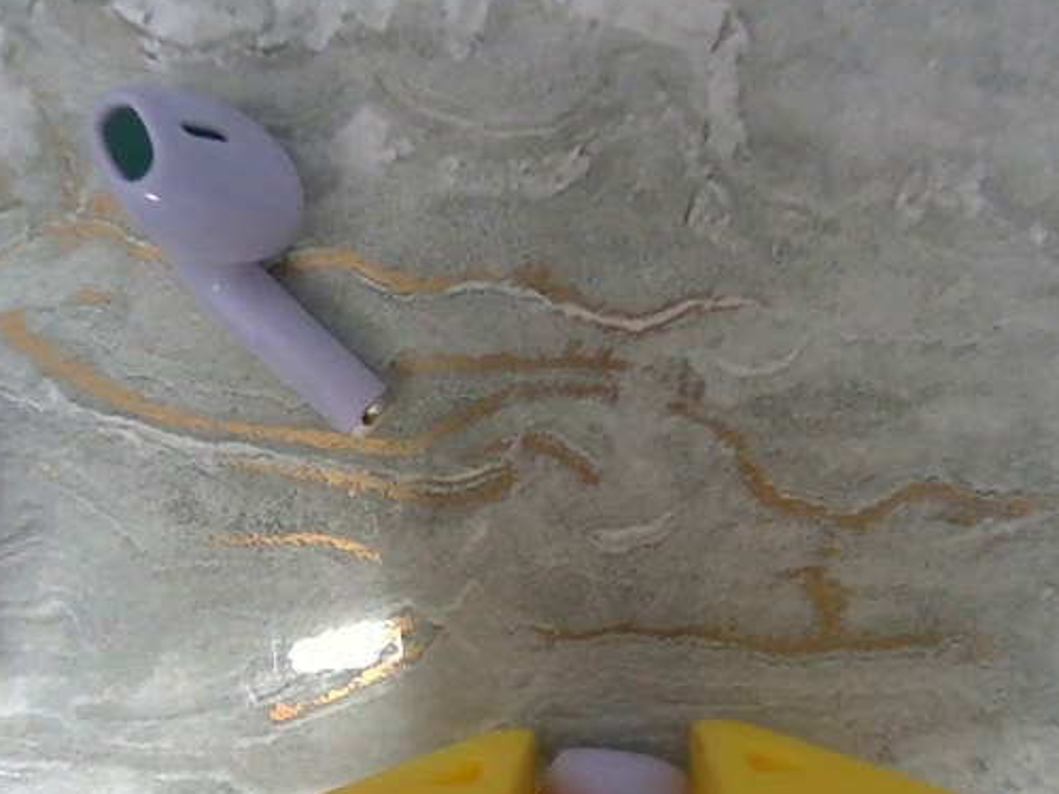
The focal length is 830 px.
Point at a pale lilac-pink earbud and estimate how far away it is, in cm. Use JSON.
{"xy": [194, 170], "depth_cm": 6.3}
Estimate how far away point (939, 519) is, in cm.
8.2
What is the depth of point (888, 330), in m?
0.076
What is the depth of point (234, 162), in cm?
6.6
